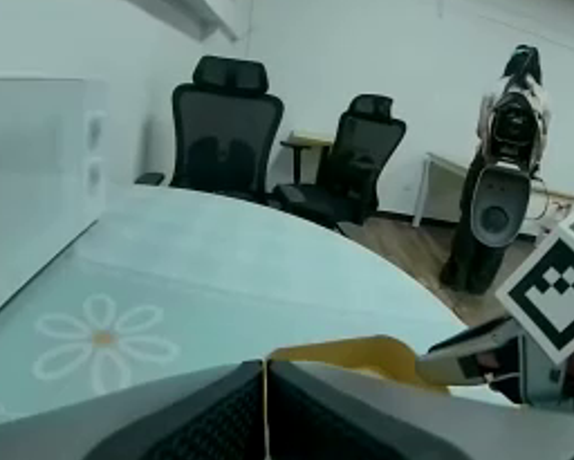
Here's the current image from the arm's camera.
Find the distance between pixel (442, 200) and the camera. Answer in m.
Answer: The depth is 3.21 m.
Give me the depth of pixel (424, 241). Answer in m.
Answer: 2.91 m from the camera.
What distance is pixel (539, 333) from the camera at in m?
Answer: The depth is 0.19 m.
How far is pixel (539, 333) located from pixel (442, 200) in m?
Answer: Roughly 3.34 m in a straight line.
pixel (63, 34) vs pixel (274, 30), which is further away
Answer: My answer is pixel (274, 30).
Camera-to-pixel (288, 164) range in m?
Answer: About 3.11 m from the camera.
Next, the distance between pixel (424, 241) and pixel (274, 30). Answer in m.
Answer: They're about 2.29 m apart.
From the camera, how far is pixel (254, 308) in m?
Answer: Depth: 0.44 m.
